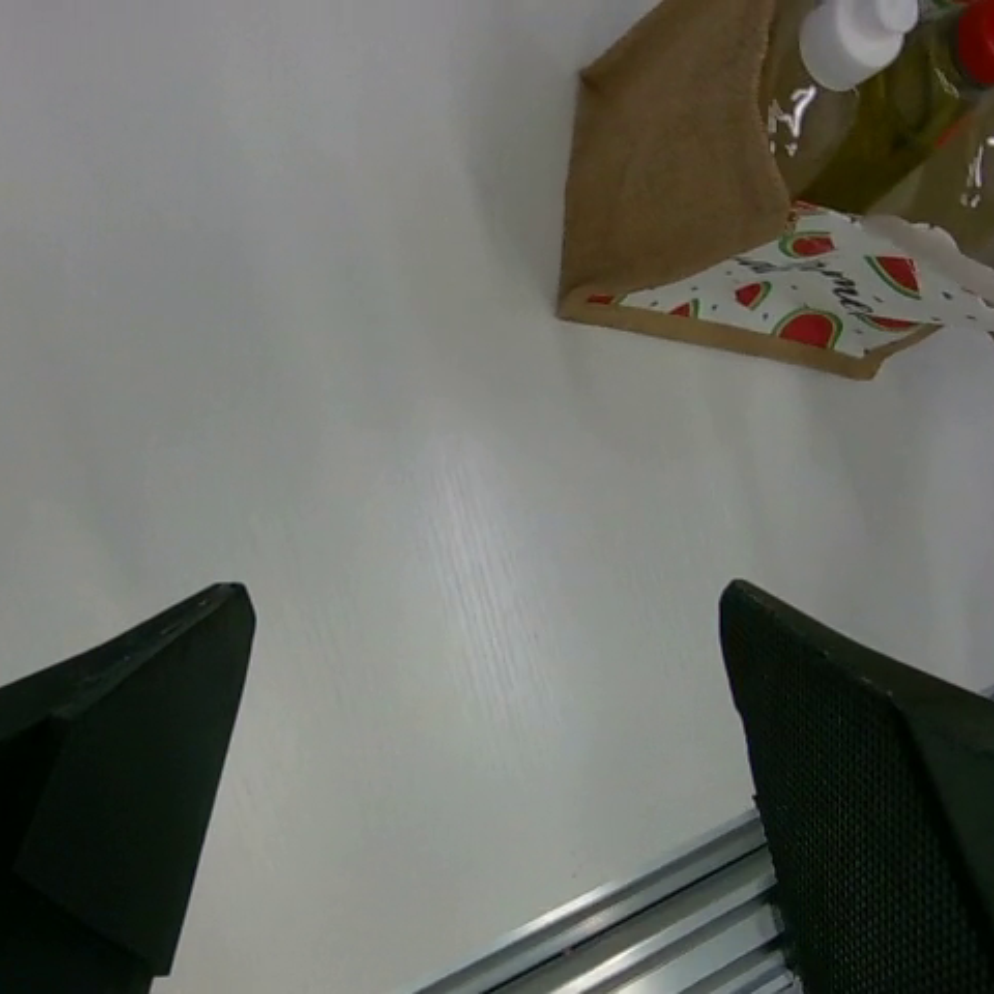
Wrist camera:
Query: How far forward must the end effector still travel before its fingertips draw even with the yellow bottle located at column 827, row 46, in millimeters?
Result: 223
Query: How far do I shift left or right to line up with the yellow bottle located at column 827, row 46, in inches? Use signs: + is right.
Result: 4.8
